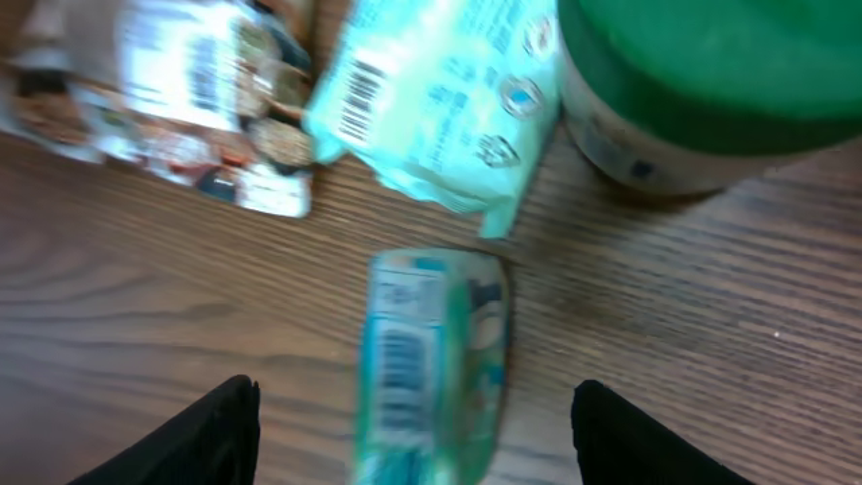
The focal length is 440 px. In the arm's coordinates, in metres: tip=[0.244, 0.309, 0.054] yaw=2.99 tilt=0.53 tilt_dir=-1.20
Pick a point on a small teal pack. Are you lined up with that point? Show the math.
Small teal pack: at (431, 364)
Where the gripper would land: (435, 390)
Offset right in the image ~ -0.001 m
Offset up in the image ~ 0.006 m
Image right, in the arm's axes = (cos(yaw), sin(yaw)) = (cos(2.99), sin(2.99)) = (-0.989, 0.151)
Image up, in the arm's axes = (-sin(yaw), cos(yaw)) = (-0.151, -0.989)
Move = offset right * image right + offset up * image up = -0.001 * (-0.989, 0.151) + 0.006 * (-0.151, -0.989) = (0.000, -0.006) m
Target = tip + move = (0.244, 0.309) + (0.000, -0.006) = (0.244, 0.303) m
Distance to move = sqrt(0.000**2 + (-0.006)**2) = 0.006 m
Lined up (within 0.02 m)? 0.006 < 0.02, so yes
